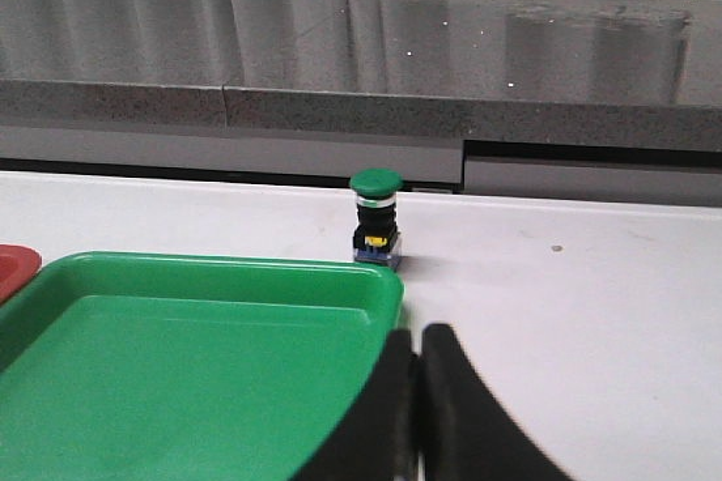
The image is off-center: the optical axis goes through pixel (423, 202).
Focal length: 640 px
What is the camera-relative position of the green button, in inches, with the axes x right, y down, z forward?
(-1.3, -0.5, 17.9)
